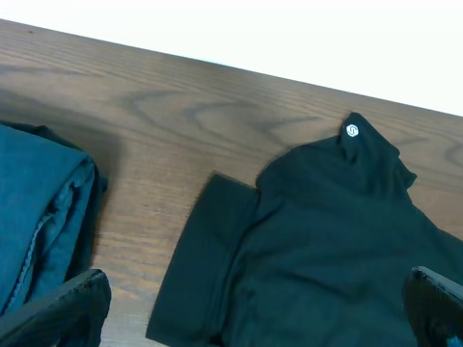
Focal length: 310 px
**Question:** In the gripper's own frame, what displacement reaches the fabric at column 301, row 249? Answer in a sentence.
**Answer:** Move the gripper 5.7 centimetres right, 20.4 centimetres down and 26.2 centimetres forward.

